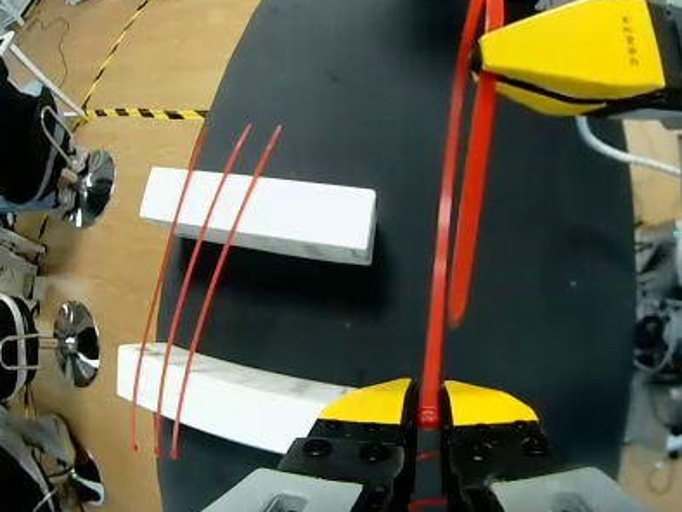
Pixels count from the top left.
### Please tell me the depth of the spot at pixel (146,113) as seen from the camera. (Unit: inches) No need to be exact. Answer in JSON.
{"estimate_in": 59}

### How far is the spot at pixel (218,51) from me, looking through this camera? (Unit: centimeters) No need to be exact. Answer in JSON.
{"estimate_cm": 153}

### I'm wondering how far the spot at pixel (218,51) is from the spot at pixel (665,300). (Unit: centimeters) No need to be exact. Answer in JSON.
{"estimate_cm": 212}

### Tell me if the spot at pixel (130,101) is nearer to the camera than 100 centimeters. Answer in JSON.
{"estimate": false}

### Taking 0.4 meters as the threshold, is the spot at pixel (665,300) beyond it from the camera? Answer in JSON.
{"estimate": true}

